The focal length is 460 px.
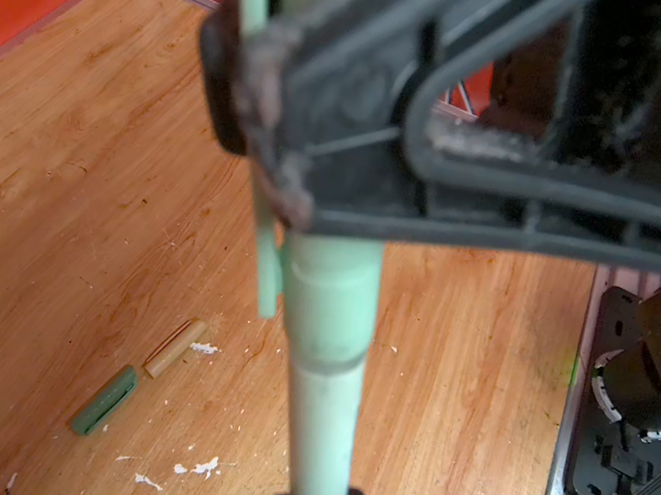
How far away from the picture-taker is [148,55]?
1.904 feet

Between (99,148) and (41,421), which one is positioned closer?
(41,421)

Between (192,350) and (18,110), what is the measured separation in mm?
346

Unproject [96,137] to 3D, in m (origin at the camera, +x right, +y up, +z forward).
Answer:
(-0.258, 0.114, 0.501)

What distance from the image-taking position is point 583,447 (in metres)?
0.386

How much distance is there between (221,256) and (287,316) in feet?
1.280

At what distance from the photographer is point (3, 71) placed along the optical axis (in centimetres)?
53.6

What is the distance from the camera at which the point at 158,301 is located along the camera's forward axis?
1.346ft

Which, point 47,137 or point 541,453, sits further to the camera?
point 47,137

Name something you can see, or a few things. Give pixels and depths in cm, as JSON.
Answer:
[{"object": "mint pen", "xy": [324, 426], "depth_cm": 7.3}, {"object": "tan cap", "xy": [174, 347], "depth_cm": 38.5}, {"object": "dark green cap", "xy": [106, 400], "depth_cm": 35.3}]

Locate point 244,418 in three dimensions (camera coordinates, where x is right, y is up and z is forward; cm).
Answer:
(-6.9, -12.9, 36.8)

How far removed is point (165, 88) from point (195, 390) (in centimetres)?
35.1

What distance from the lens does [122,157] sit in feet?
1.608

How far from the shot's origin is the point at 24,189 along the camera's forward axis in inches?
17.86

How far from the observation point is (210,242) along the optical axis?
0.449 meters

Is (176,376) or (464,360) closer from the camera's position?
(176,376)

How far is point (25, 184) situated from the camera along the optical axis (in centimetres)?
45.6
